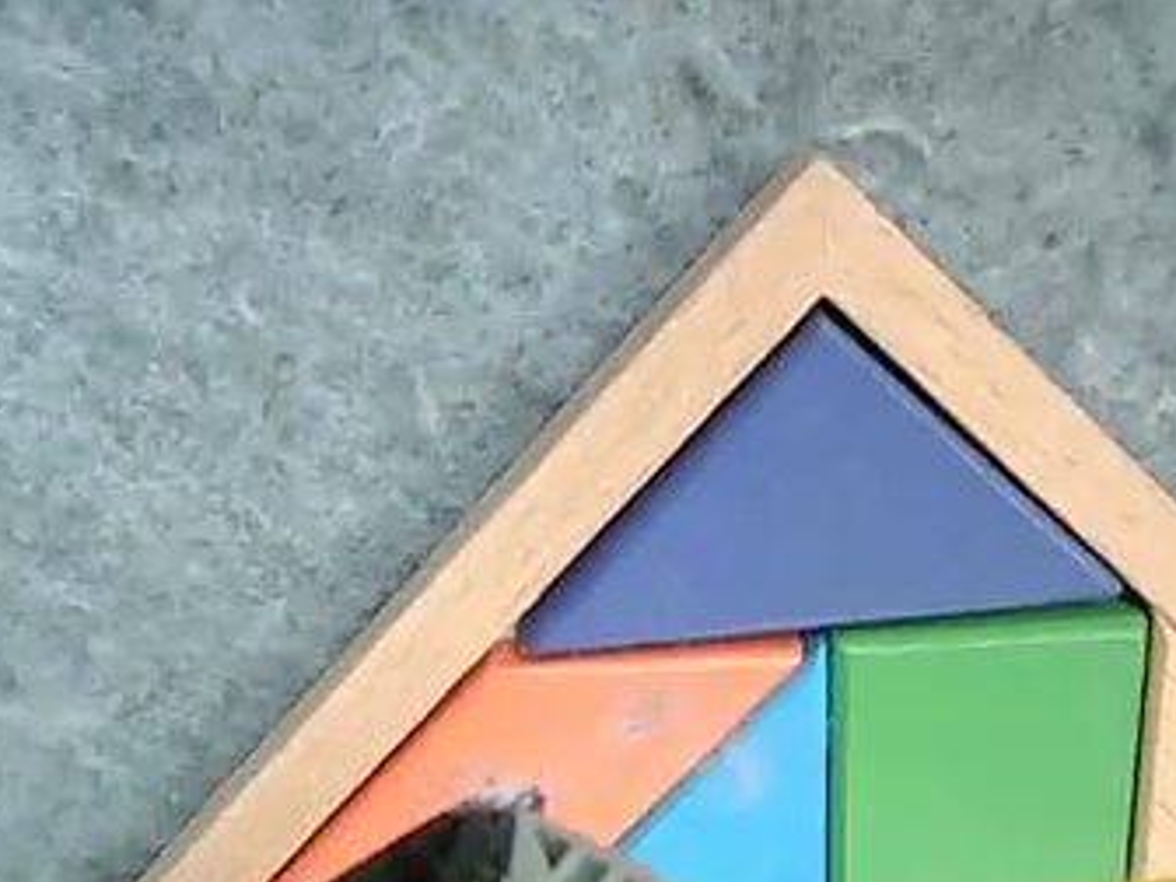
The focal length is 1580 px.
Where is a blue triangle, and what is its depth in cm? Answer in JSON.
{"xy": [824, 502], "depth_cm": 16.7}
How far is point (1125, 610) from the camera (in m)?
0.175
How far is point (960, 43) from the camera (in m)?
0.160
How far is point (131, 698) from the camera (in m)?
0.179
